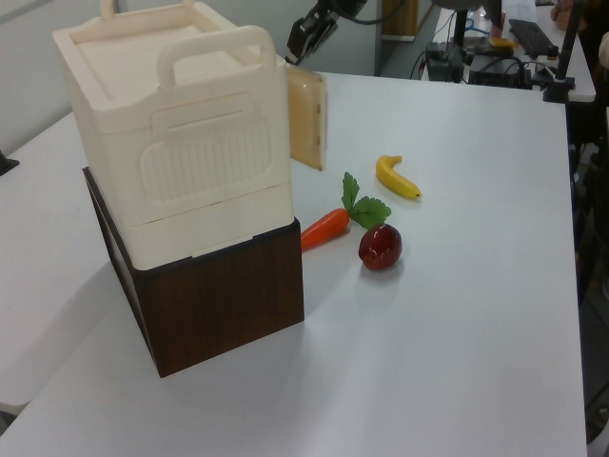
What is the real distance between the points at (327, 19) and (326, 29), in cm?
1.4
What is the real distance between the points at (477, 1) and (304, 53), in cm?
26.9
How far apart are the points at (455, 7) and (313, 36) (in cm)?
21.7
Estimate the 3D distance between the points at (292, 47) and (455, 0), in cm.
25.3
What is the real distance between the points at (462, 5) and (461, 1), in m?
0.01
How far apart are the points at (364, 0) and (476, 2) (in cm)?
16.7
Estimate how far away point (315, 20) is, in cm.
82.3
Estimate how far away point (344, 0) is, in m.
0.80
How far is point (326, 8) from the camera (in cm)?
81.4
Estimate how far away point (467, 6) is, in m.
0.72
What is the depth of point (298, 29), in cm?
81.7
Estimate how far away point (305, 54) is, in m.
0.89
